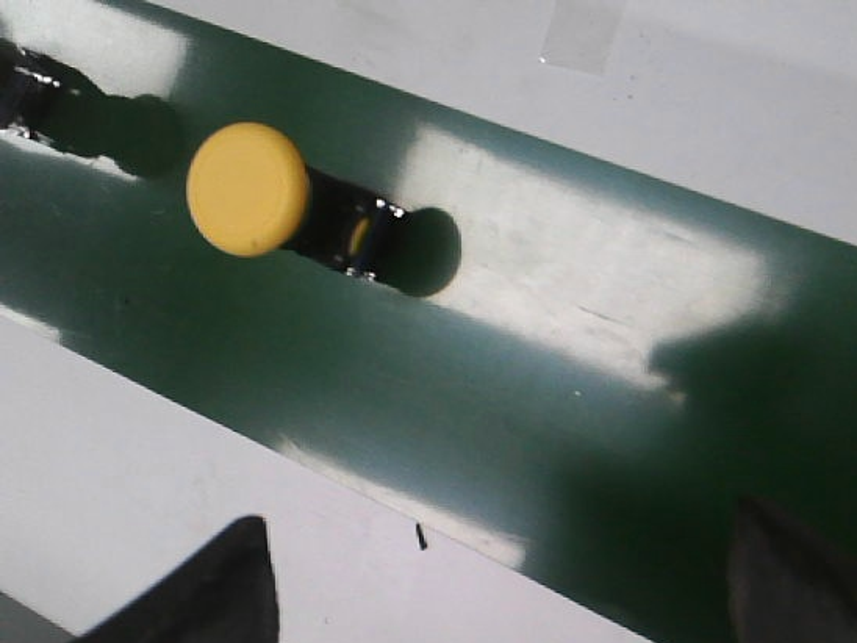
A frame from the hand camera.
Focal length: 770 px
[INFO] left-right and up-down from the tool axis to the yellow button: left: 71 mm / up: 41 mm
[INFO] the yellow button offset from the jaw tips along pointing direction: 113 mm
